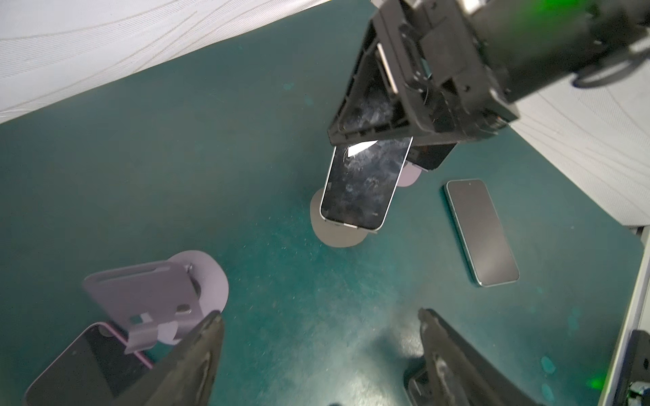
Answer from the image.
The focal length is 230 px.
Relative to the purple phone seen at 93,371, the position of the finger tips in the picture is higher.
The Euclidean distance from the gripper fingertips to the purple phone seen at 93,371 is 0.260m.
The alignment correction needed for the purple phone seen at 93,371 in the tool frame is 0.210m to the left and 0.142m down.
